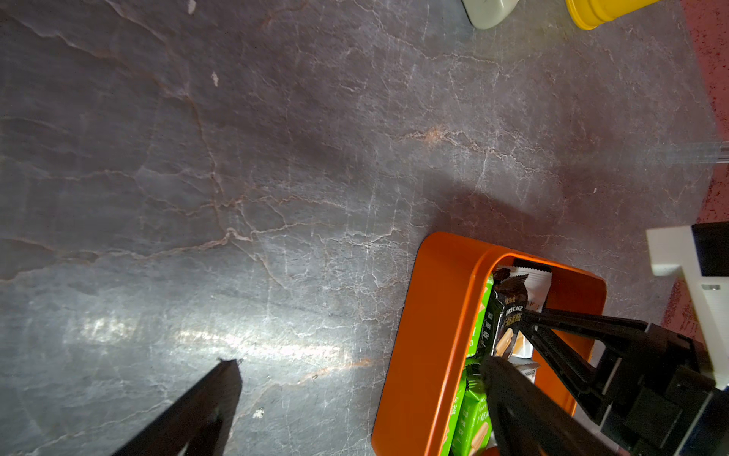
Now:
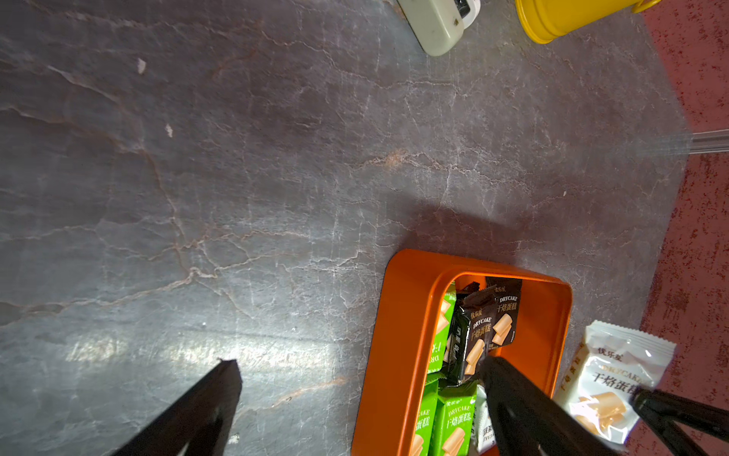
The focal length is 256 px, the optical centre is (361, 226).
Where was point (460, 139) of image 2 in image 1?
[499, 121]
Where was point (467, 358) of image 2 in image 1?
[496, 347]
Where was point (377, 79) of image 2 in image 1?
[424, 48]
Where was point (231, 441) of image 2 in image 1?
[256, 416]
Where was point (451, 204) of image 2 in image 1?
[485, 189]
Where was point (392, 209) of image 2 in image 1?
[429, 188]
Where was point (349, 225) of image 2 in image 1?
[385, 200]
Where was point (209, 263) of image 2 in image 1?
[245, 225]
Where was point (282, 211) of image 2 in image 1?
[321, 178]
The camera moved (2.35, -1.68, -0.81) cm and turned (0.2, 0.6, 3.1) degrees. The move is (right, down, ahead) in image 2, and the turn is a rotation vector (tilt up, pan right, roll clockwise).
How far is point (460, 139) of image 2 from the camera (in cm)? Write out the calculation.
Match in image 1: (499, 121)
Lens distortion: small
With the camera's turn undone = (499, 121) rotated by (-0.2, -0.6, -3.1) degrees = (490, 115)
Parallax in x = 490 - 460 = 30 px
Pixels from centre = 490 - 361 = 129 px
Depth = (focal length * move right - pixels from centre * move ahead) / parallax = (256 * 2.35 - 129 * (-0.81)) / 30 = (601.6 - (-104.49)) / 30 = 706.09 / 30 = 23.5 cm
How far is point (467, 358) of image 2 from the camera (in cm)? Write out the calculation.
Match in image 1: (496, 347)
Lens distortion: small, but non-square pixels can throw off triangulation
Estimated depth ~ 21.9 cm
